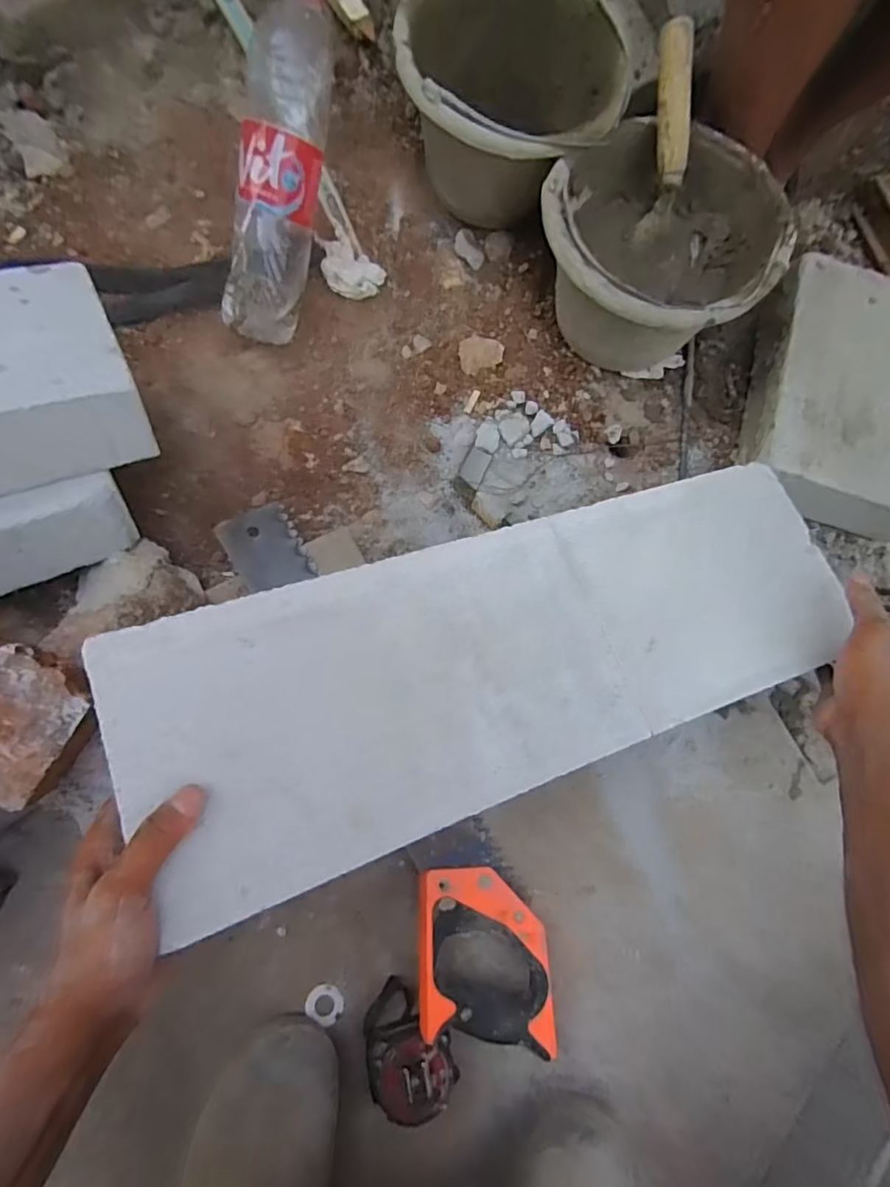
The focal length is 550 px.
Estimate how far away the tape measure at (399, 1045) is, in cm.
45.3
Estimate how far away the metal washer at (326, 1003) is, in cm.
46.8
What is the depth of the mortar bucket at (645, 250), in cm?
62.7
